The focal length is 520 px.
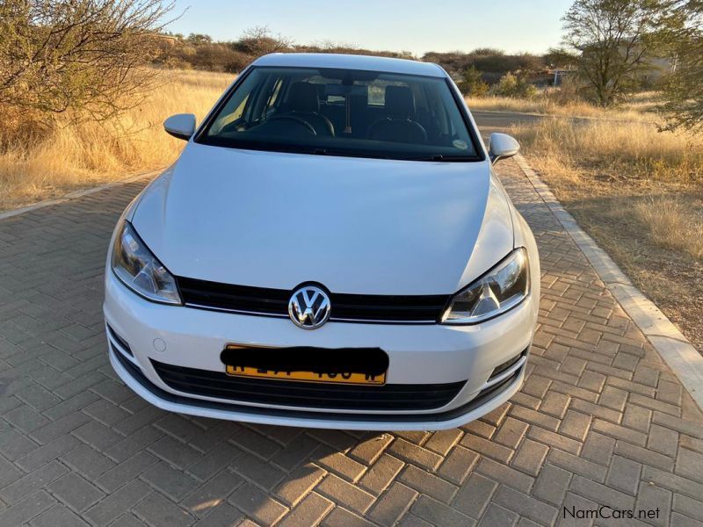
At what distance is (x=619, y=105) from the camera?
27750 mm

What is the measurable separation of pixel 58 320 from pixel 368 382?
7.70 feet

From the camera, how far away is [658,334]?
11.5 ft

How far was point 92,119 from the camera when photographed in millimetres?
7957

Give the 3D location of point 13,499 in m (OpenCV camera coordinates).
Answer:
(-1.28, 0.89, 1.95)

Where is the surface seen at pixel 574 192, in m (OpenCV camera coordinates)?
(3.19, -1.01, 7.41)

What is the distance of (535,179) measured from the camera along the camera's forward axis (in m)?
8.34

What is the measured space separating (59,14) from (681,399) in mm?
8068

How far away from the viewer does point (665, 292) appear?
413cm

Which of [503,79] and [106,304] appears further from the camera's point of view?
[503,79]

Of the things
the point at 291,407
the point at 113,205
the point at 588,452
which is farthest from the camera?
the point at 113,205

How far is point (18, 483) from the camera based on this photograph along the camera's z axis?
6.64 ft

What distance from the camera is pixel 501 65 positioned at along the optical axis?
191 feet

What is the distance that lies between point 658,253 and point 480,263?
3.79m

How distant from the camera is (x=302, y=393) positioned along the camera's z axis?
1.95 m

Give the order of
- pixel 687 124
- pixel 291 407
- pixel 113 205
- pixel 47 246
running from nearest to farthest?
pixel 291 407 → pixel 47 246 → pixel 113 205 → pixel 687 124

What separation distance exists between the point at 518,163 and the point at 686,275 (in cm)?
570

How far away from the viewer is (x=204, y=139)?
3.11m

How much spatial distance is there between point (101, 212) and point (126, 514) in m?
4.30

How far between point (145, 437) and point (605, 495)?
198 centimetres

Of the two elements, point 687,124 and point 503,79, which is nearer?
point 687,124

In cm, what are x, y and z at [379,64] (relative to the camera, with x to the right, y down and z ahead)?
(20, -147, 382)

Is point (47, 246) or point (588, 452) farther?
point (47, 246)
